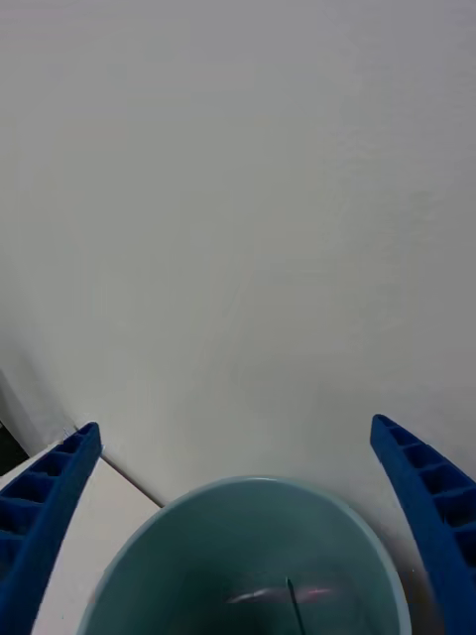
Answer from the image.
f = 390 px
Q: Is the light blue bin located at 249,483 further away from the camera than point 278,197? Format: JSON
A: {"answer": true}
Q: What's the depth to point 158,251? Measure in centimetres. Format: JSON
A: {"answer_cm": 27.6}
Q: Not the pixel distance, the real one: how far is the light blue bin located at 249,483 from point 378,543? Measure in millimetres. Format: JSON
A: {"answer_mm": 91}
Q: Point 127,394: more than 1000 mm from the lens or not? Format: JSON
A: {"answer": false}
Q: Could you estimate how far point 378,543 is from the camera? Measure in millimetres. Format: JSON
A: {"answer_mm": 207}
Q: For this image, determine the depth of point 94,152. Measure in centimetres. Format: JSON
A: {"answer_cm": 27.8}
